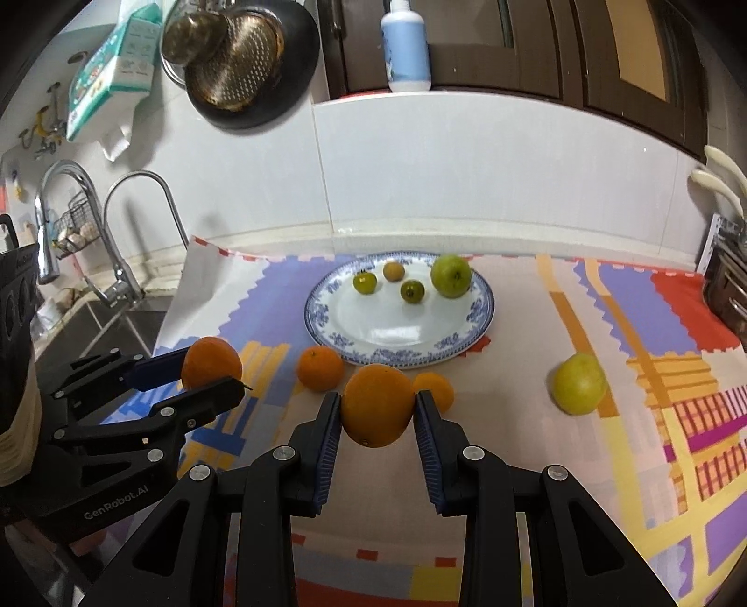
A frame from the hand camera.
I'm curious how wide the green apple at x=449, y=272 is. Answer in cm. 4.7cm
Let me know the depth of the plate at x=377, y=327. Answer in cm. 30.7cm
